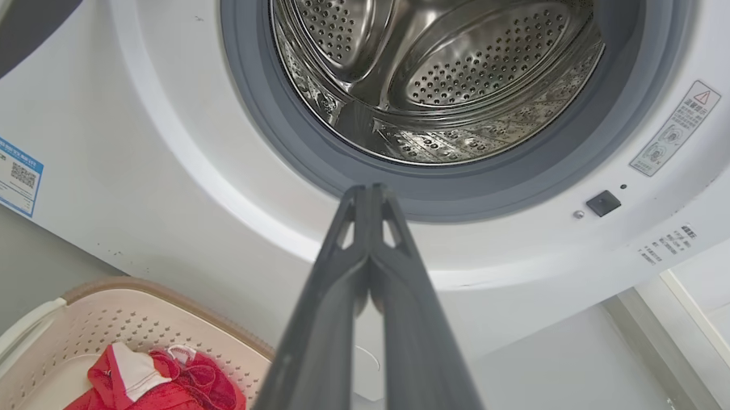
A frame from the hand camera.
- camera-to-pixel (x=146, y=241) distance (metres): 0.466
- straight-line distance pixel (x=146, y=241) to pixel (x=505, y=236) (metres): 0.399
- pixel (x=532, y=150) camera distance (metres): 0.372
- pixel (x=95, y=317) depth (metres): 0.413
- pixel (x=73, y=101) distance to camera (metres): 0.352
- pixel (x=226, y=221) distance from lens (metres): 0.420
